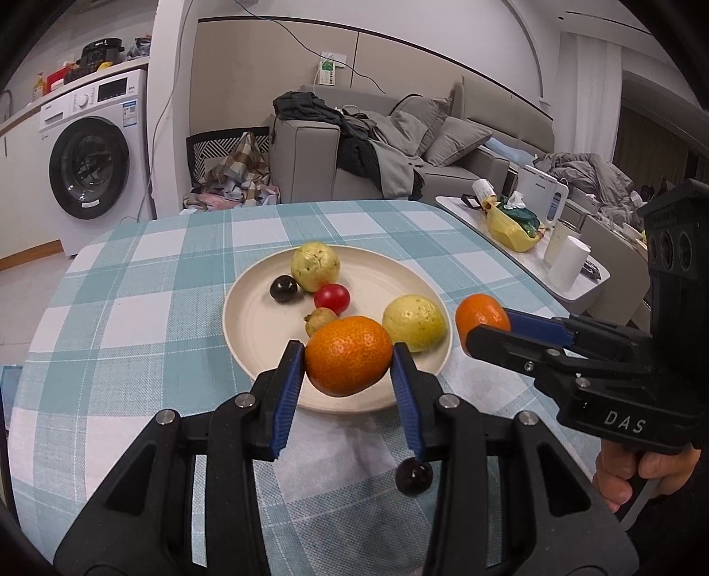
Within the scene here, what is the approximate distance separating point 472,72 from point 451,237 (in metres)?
2.558

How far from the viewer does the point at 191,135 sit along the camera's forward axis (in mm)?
1413

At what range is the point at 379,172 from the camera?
133.7cm

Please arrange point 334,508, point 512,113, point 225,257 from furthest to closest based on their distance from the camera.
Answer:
point 512,113
point 225,257
point 334,508

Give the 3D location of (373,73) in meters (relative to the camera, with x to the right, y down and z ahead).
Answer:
(0.196, -1.544, 1.637)

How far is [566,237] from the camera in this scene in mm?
616

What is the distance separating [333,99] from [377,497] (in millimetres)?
1959

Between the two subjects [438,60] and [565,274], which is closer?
[565,274]

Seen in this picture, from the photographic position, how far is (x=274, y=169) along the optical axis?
156.7cm

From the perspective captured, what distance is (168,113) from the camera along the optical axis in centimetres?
88.7

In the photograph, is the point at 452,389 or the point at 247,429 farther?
the point at 452,389

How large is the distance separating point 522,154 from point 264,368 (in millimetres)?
2982

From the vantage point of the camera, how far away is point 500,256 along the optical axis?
47.7cm

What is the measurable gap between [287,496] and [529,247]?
906mm

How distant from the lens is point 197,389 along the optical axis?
197 mm

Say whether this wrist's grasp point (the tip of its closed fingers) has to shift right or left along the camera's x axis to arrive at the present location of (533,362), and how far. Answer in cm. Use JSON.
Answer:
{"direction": "right", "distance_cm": 10.0}

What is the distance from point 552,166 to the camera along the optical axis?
200.4 centimetres

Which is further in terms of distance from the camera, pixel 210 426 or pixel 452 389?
pixel 452 389

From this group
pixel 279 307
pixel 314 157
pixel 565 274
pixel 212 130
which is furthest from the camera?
pixel 212 130

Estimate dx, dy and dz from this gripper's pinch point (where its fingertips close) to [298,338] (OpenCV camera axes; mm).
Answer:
(-48, 25, 130)

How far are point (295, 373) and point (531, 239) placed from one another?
88.1 cm

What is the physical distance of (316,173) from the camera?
125.9 cm

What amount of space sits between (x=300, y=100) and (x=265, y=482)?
147.5cm

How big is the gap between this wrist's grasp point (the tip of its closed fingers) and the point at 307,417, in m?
0.108

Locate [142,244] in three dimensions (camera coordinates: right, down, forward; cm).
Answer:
(-33.8, -5.4, 35.6)

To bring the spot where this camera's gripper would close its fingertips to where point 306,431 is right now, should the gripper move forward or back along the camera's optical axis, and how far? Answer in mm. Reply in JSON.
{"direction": "forward", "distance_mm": 57}

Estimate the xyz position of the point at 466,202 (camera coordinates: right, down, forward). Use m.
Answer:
(0.488, -0.309, 1.014)
